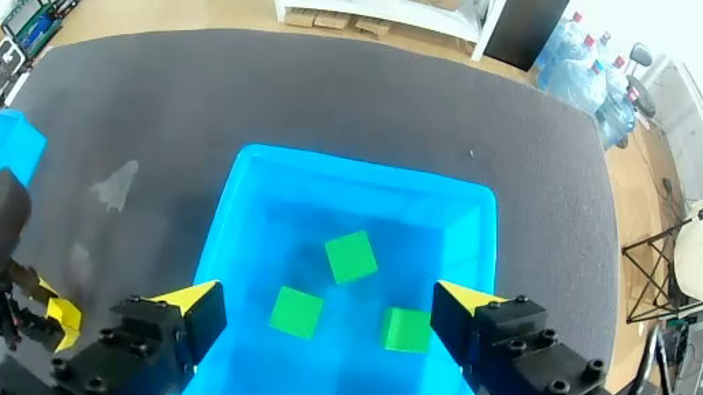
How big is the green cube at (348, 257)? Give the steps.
Real span: about 2.9 cm
Edge pixels: (329, 264), (371, 251)
Span in the image = sqrt((371 - 329)^2 + (264 - 251)^2) = 44 px
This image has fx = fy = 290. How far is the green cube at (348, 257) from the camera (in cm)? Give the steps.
Distance = focal length * real span / span in the image = 290 * 2.9 / 44 = 19.1 cm
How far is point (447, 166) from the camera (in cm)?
25.6
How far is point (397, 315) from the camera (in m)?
0.17
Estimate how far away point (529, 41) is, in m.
1.11
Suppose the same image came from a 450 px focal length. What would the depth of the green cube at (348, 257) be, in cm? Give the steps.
Distance = focal length * real span / span in the image = 450 * 2.9 / 44 = 29.7 cm
